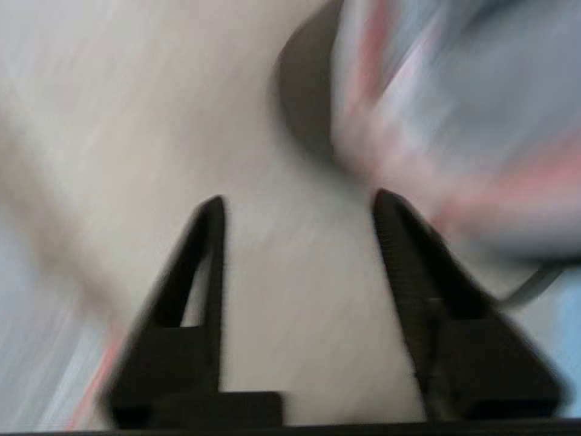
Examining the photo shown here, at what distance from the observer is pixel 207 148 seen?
44.5 centimetres

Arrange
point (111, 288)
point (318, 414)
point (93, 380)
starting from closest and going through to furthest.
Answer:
1. point (93, 380)
2. point (111, 288)
3. point (318, 414)

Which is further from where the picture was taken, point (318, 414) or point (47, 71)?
point (318, 414)

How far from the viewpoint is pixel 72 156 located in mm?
394

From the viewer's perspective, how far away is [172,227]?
44.2 cm

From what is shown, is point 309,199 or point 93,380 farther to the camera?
point 309,199

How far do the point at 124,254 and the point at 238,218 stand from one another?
134 mm

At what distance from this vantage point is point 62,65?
1.253 ft

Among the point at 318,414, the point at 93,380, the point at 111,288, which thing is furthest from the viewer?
the point at 318,414

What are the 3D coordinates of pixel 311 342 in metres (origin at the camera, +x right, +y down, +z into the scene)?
(0.027, 0.168, 0.532)

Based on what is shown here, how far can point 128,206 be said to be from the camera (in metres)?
0.421

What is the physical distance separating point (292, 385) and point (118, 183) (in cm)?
34.5

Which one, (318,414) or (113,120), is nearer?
(113,120)

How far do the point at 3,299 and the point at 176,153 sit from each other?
22.0 cm

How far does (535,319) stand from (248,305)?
0.444 meters

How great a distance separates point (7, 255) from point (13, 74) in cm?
19.2

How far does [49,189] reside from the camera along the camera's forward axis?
0.388 metres

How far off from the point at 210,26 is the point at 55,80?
0.561 feet

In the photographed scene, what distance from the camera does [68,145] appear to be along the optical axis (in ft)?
1.283

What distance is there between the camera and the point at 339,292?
53.4 centimetres

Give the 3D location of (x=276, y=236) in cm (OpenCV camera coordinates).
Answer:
(-1.8, 2.3, 48.9)

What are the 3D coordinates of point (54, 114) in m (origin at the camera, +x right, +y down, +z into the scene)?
(-0.237, -0.104, 0.383)

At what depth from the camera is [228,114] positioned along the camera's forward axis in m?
0.450
